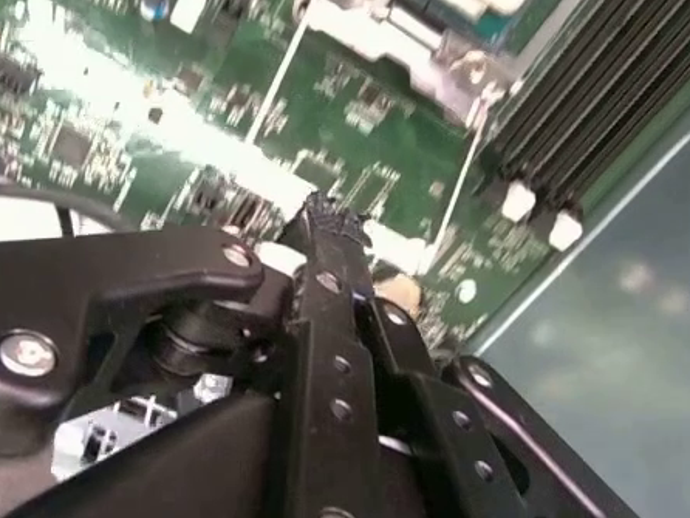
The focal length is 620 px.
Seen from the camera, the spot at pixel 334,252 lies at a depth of 147 millimeters.
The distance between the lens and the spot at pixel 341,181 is 208 millimeters.
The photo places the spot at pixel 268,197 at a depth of 208 millimeters.
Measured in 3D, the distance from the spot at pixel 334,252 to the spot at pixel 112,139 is 93 millimeters.
